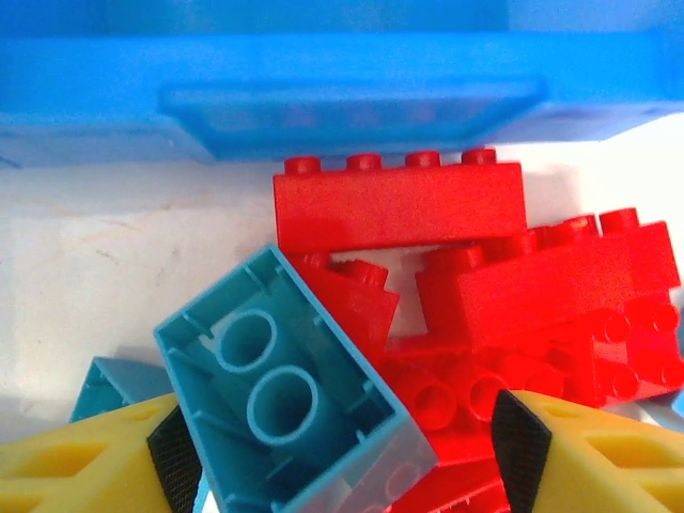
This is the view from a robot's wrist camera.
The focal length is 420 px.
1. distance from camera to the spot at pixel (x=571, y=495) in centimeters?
6.3 cm.
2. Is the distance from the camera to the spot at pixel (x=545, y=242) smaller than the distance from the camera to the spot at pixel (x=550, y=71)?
No.
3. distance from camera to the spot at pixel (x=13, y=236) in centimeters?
12.0 cm.
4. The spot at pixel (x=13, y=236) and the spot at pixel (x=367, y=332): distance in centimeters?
10.5 cm.
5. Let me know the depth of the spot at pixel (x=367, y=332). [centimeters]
10.3 cm.
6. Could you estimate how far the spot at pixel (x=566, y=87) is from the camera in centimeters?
8.6 cm.
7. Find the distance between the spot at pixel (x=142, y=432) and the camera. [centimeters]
7.2 cm.
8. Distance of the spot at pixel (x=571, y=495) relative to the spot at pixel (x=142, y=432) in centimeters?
7.0 cm.
